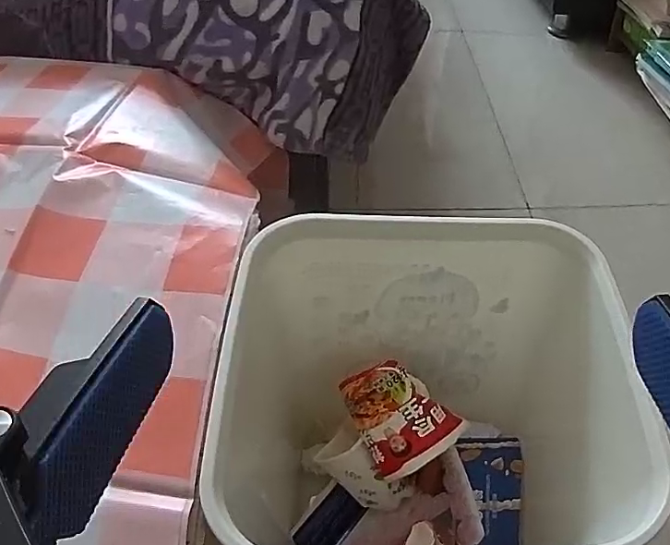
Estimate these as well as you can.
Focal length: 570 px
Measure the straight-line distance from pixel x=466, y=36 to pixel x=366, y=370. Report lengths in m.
0.955

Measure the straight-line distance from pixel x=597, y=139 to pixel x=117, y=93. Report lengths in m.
0.757

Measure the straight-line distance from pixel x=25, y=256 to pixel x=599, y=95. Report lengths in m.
1.005

